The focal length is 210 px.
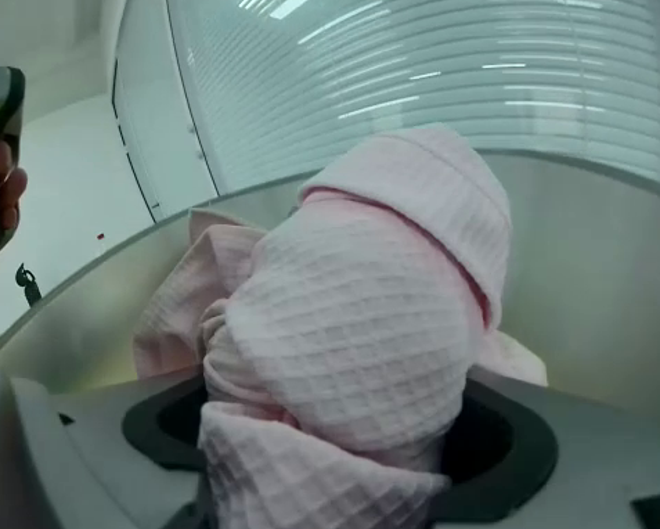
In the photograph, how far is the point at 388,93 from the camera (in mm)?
263

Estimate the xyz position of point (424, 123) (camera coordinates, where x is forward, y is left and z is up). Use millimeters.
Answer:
(261, -141, 208)

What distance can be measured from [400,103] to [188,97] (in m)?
0.705

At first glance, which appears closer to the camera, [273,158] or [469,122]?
[469,122]

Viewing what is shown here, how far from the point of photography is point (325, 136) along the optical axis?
1.196 ft

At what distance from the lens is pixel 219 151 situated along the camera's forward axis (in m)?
0.585

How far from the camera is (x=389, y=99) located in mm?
267

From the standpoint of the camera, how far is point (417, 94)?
0.795 feet

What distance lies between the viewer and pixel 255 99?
40.1 cm

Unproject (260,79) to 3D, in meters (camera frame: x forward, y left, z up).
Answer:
(0.363, 0.153, 0.415)

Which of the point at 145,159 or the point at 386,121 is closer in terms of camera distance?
the point at 386,121

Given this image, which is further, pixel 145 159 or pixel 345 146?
pixel 145 159

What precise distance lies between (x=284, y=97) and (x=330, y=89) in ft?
0.385

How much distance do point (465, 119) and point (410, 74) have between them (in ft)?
0.340

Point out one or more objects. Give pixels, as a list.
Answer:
- pink laundry (367, 308)

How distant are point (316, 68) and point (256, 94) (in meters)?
0.181

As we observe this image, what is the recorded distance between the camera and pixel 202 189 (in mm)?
750

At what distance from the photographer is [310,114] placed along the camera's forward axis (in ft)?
1.165
